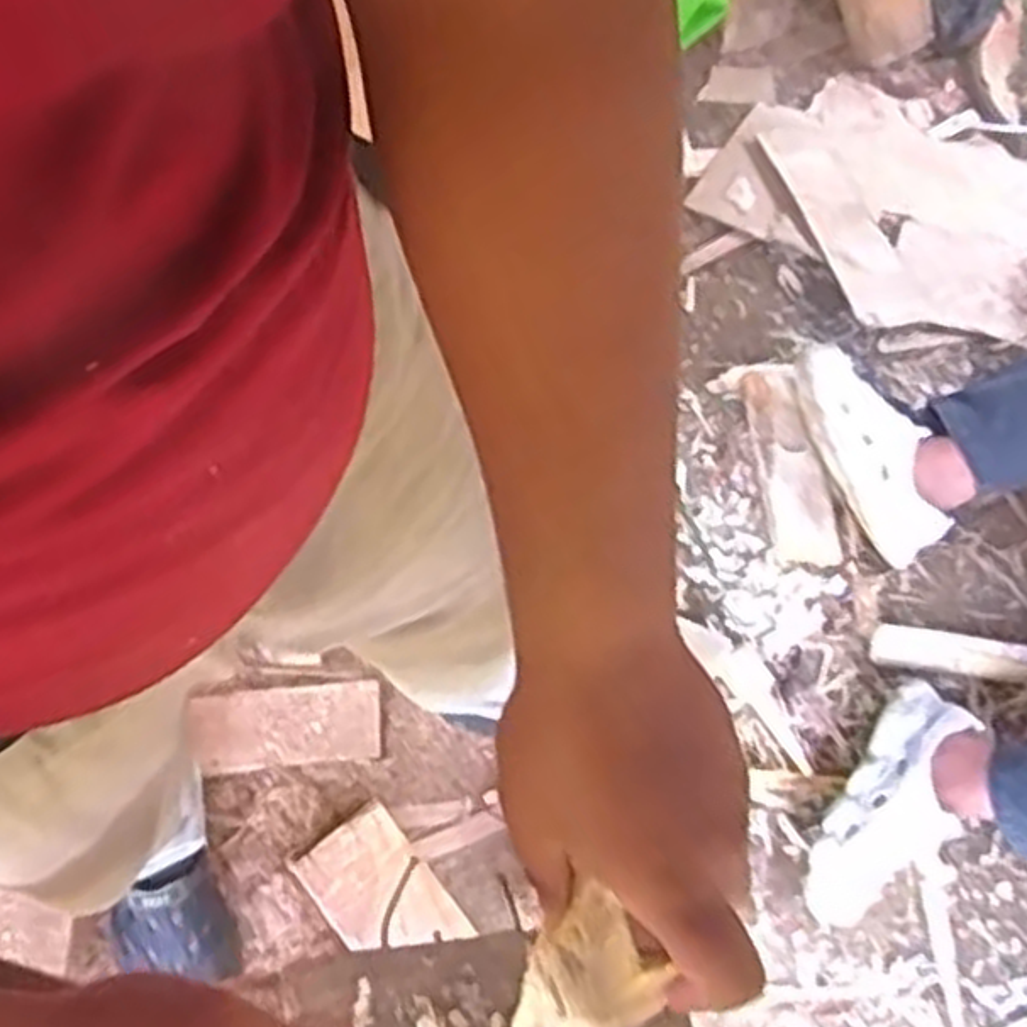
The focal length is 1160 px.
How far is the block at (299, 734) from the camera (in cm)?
132.6
